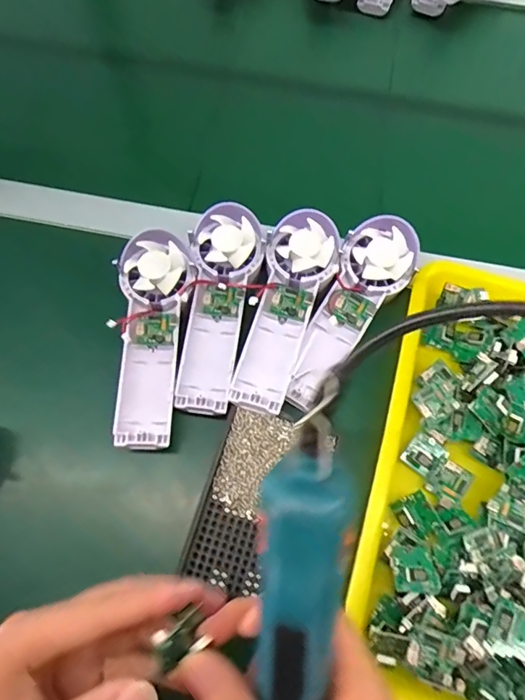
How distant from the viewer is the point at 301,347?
393mm

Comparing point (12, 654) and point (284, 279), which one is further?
point (284, 279)

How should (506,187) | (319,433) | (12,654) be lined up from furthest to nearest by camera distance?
(506,187) > (12,654) > (319,433)

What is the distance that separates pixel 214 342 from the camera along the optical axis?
392mm

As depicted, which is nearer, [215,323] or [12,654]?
[12,654]

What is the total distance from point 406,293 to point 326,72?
0.40 m

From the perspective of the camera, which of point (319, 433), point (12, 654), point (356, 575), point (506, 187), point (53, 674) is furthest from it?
point (506, 187)

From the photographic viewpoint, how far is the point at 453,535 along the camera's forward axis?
1.140ft

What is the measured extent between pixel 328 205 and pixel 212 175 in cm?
25.7

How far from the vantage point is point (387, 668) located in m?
0.32

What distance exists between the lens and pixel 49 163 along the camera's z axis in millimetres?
626

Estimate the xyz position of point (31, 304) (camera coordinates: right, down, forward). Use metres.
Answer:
(-0.295, -0.058, 0.607)

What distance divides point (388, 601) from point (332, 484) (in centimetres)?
22.1

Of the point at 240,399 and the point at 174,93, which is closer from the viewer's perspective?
the point at 240,399

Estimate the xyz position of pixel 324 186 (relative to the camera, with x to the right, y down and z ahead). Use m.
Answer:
(0.095, -0.254, 0.733)

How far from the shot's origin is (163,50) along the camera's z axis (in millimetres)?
875

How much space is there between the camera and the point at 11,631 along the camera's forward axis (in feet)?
0.72

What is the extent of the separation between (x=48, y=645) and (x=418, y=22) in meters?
0.73

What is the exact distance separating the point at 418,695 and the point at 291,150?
610 millimetres

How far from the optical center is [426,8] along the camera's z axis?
58.1 cm

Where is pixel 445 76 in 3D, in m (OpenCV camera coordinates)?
(0.278, -0.417, 0.715)

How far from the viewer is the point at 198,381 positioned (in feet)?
1.24

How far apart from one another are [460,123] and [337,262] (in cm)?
55.8
